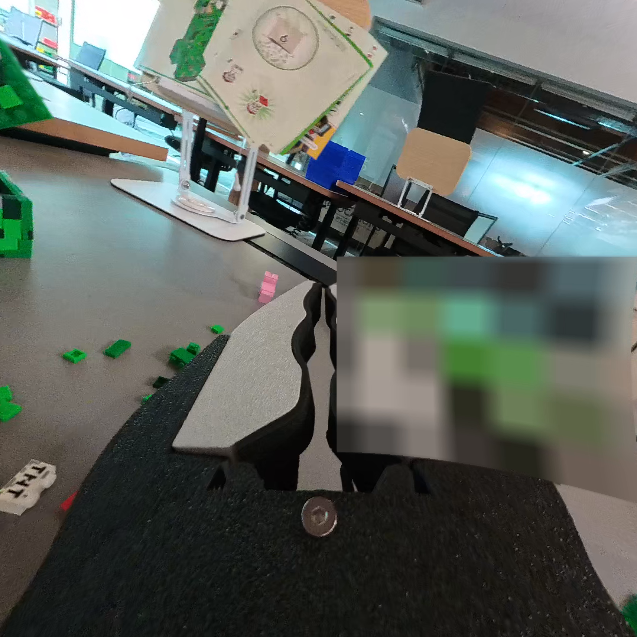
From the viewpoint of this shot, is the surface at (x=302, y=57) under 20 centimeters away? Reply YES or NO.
NO
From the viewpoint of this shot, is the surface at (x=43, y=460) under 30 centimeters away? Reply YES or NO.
YES
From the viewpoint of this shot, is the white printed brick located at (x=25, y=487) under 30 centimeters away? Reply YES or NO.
YES
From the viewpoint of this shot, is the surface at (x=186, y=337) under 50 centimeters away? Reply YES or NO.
YES
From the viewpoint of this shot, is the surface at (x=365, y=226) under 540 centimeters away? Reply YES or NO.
YES
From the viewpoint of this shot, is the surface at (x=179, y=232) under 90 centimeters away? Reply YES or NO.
YES
